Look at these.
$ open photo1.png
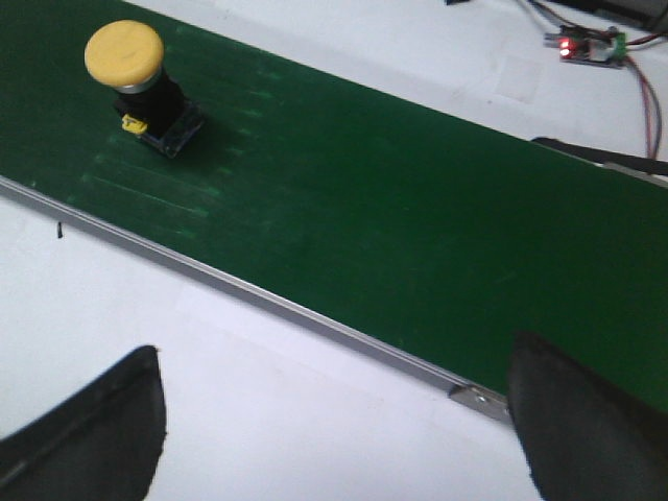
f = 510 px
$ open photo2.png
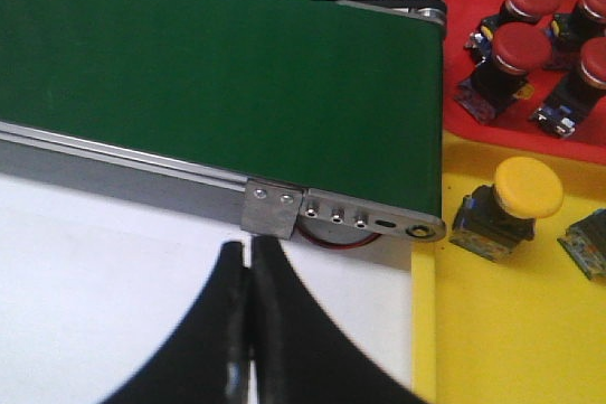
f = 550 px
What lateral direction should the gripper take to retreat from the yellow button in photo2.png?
left
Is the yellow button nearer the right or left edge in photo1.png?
left
